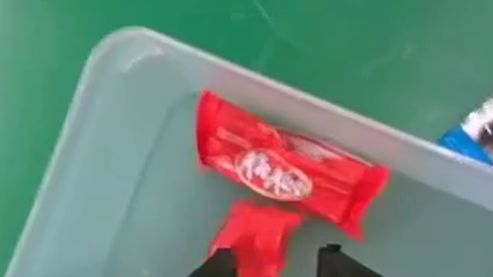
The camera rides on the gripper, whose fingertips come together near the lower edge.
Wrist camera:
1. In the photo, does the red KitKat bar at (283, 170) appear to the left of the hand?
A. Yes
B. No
B
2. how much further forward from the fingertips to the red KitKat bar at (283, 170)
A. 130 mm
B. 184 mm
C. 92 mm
C
